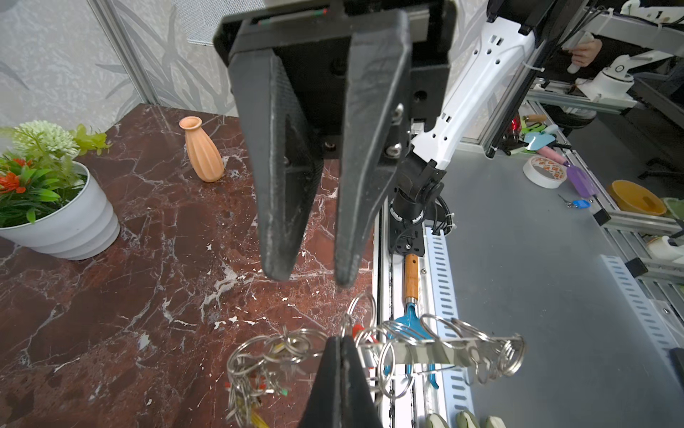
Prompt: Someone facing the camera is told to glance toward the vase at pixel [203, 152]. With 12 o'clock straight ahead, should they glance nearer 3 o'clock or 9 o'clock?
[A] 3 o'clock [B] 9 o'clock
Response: A

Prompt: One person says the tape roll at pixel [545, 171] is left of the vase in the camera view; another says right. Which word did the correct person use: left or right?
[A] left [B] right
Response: B

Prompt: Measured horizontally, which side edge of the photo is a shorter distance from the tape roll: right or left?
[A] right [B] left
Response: A

